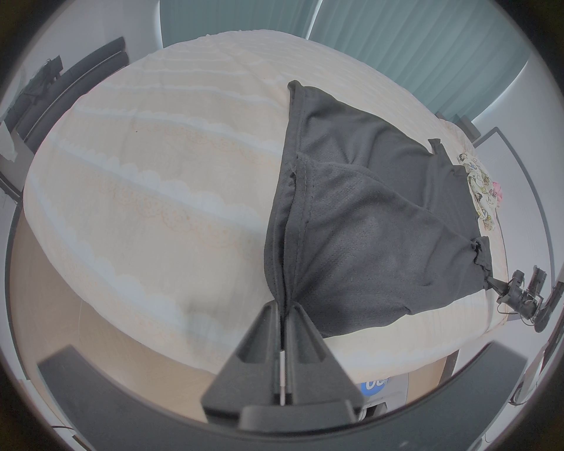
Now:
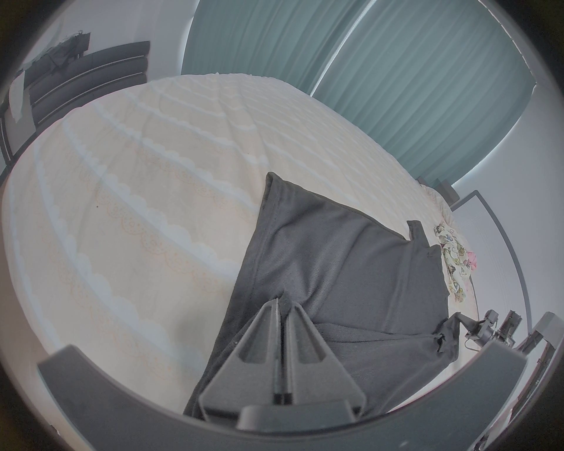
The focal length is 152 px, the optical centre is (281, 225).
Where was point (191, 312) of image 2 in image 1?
[245, 177]
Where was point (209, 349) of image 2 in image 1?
[267, 209]
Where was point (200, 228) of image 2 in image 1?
[240, 122]
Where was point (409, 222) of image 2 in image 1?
[430, 140]
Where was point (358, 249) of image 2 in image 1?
[384, 144]
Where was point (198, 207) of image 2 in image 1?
[233, 111]
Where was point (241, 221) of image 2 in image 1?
[274, 116]
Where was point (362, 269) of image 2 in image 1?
[392, 159]
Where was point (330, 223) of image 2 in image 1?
[354, 120]
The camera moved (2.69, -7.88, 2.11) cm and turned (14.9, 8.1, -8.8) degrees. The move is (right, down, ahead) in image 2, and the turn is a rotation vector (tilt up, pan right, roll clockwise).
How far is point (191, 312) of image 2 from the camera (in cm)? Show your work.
Match in image 1: (245, 177)
Lens distortion: too large to triangulate
Depth ≈ 9.7 cm
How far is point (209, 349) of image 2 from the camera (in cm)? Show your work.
Match in image 1: (267, 209)
Lens distortion: too large to triangulate
Depth ≈ 8.8 cm
